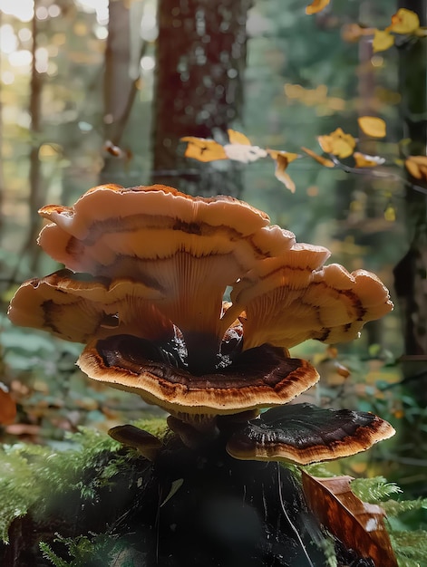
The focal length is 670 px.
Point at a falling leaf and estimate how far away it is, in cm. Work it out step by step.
Pixel: (203, 149)
Opposite edges: (181, 140), (227, 156)
Span in pixels = √((227 − 181)² + (156 − 140)²) = 49 px
True span ≈ 4.4 cm
Depth = focal length × true span / span in pixels = 670 × 4.4 / 49 = 60.2 cm
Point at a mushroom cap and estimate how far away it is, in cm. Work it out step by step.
Pixel: (183, 299)
Opposite edges: (25, 283), (384, 312)
Span in pixels = √((384 − 25)² + (312 − 283)²) = 360 px
True span ≈ 22.5 cm
Depth = focal length × true span / span in pixels = 670 × 22.5 / 360 = 41.9 cm
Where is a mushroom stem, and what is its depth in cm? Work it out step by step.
Pixel: (194, 428)
Opposite edges: (168, 423), (218, 433)
Span in pixels = √((218 − 168)² + (433 − 423)²) = 51 px
True span ≈ 3.4 cm
Depth = focal length × true span / span in pixels = 670 × 3.4 / 51 = 44.7 cm
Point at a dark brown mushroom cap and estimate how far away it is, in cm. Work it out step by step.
Pixel: (203, 389)
Opposite edges: (80, 367), (312, 385)
Span in pixels = √((312 − 80)² + (385 − 367)²) = 233 px
True span ≈ 13.8 cm
Depth = focal length × true span / span in pixels = 670 × 13.8 / 233 = 39.7 cm
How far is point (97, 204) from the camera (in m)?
0.372
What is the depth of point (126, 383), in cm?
37.6
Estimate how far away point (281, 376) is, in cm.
40.9
